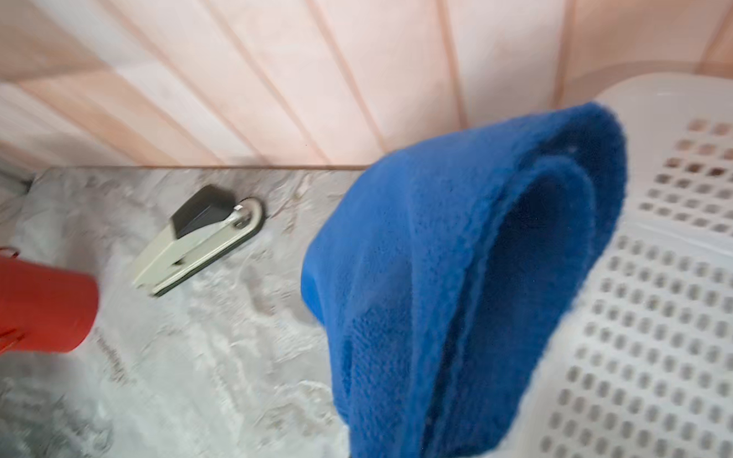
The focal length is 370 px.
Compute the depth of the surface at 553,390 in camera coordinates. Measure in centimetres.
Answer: 25.0 cm from the camera.
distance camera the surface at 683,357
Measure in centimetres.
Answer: 22.8 cm, roughly.
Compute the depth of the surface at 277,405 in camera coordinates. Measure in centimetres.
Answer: Maybe 32.5 cm.
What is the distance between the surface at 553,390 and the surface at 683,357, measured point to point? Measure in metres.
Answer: Straight line: 0.082 m.
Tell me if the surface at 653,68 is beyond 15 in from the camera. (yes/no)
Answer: no
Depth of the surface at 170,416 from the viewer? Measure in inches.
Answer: Roughly 14.3 in.
